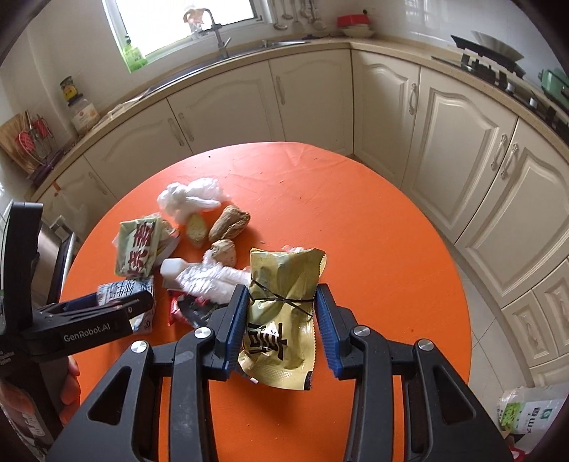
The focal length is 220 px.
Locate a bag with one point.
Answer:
(526, 408)

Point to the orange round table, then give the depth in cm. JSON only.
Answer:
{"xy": [373, 248], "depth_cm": 18.9}

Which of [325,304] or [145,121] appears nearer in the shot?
[325,304]

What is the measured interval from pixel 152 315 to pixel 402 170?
111.5 centimetres

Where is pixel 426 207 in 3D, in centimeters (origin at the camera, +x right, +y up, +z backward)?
(70.1, 12.3, -87.6)

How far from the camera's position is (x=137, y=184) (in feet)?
2.739

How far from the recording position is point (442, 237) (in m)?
0.844

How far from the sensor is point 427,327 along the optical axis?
136 millimetres

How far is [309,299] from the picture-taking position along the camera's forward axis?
10.8cm

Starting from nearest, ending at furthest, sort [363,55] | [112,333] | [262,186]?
[112,333], [262,186], [363,55]

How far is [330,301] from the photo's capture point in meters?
0.098

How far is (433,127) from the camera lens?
615mm

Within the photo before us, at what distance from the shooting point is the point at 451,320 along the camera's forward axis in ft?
0.433

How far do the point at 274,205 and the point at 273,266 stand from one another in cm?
14.1

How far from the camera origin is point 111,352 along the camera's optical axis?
165mm

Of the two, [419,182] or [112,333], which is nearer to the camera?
[112,333]

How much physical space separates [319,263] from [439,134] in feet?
2.827

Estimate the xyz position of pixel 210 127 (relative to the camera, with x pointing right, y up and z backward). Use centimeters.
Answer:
(-29.2, 44.5, -81.2)

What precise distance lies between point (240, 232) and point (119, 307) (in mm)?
143

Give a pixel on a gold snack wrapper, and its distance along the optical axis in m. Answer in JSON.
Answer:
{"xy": [280, 313], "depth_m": 0.103}
